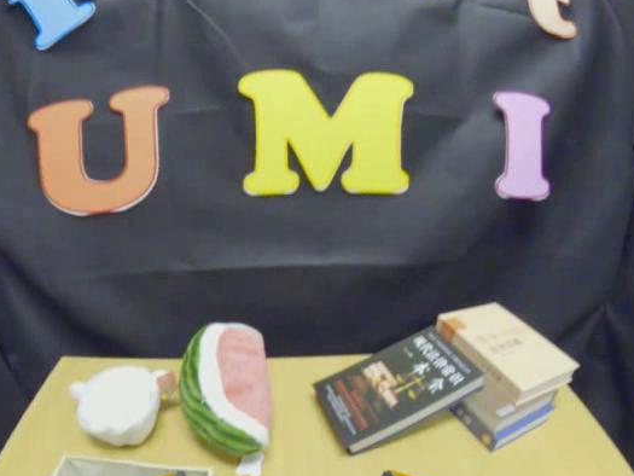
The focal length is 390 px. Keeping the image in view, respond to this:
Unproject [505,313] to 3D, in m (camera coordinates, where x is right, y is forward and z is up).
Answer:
(0.400, 0.740, -0.164)

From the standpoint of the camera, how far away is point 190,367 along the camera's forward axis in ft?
1.83

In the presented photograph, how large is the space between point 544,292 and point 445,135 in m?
0.54

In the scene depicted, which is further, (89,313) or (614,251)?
(614,251)

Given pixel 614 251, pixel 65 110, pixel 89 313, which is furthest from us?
pixel 614 251

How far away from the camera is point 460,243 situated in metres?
0.88

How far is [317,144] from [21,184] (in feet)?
2.29

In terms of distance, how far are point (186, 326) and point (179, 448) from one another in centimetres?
38.6

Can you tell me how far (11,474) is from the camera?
372 millimetres

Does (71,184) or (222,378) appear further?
(71,184)

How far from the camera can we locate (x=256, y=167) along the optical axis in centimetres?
80.2

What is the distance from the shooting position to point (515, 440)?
0.52m

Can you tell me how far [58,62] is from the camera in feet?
2.23

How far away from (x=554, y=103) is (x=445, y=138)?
36.5cm

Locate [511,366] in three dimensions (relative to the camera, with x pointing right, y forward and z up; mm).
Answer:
(329, 556, -227)

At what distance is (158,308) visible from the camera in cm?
84.3

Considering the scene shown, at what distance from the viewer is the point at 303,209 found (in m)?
0.83

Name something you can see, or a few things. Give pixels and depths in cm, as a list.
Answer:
- watermelon-slice plush (230, 387): 52.9 cm
- white plush toy (118, 404): 50.0 cm
